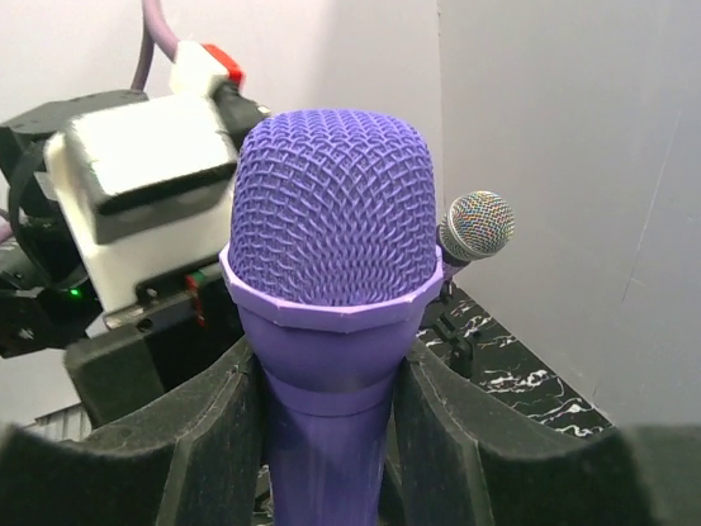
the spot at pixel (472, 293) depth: 0.998 m
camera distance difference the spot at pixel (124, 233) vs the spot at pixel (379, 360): 0.049 m
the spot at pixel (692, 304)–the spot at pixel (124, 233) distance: 0.609 m
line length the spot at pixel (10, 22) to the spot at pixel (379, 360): 0.719 m
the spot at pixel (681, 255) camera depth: 0.554 m
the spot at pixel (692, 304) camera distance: 0.558 m
